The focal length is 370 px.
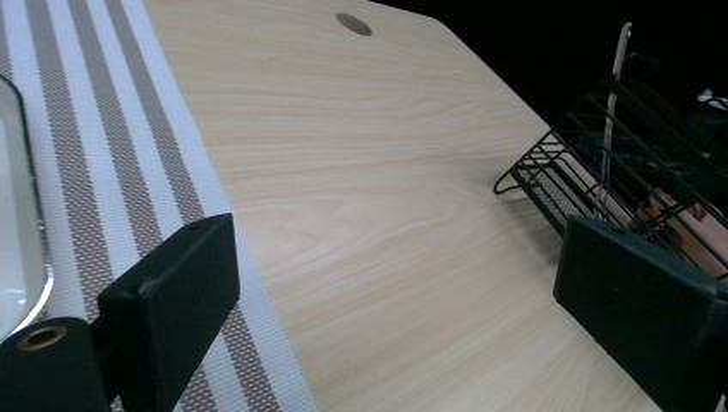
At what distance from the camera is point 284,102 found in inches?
11.56

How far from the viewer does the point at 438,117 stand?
1.318 feet

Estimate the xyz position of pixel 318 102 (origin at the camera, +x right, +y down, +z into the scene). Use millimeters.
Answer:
(-38, -88, 316)

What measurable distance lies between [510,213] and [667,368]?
0.281 meters

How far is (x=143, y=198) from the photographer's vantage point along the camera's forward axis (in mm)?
188

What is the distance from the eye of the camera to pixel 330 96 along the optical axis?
330mm

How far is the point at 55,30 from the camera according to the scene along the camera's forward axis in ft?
0.775

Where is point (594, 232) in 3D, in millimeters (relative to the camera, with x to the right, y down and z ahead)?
(53, 6, 86)

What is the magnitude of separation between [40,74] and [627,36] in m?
0.350

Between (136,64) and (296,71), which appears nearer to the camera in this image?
(136,64)

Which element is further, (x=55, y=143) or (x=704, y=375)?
(x=55, y=143)

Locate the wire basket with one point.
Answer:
(620, 145)

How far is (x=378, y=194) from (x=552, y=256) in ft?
0.552

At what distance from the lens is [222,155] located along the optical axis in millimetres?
230

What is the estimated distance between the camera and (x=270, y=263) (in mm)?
196

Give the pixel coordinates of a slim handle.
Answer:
[612,103]

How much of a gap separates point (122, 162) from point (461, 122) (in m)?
0.333

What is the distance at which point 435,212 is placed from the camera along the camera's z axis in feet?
0.947

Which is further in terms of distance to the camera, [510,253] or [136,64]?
[510,253]
